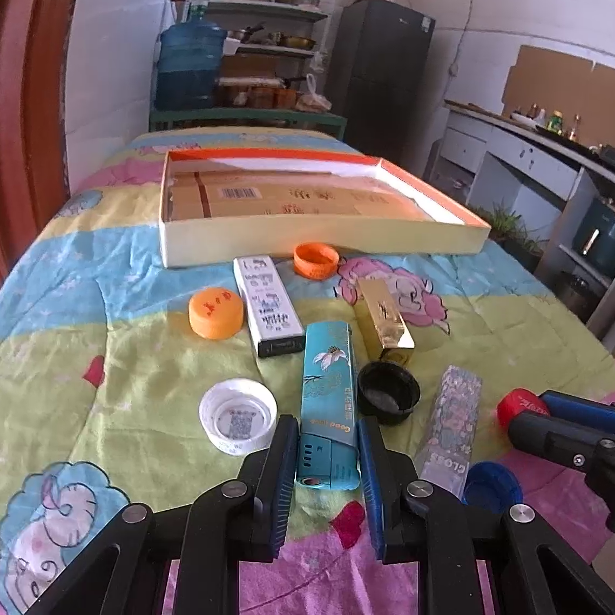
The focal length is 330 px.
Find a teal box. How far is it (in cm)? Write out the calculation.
Position in the image: (329, 437)
Endpoints: (301, 405), (355, 405)
Size in the image = 355 - 301 = 54 px
True size ≈ 2.1 cm
Distance from the camera = focal length × true size / size in the image = 330 × 2.1 / 54 = 12.8 cm
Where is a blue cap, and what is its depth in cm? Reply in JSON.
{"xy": [493, 488], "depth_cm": 12.3}
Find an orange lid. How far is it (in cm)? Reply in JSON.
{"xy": [215, 308], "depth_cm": 16.3}
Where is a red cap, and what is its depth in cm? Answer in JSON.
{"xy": [520, 398], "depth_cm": 14.2}
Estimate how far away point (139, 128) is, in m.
0.71
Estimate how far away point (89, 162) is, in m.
0.34
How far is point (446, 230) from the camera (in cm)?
27.4
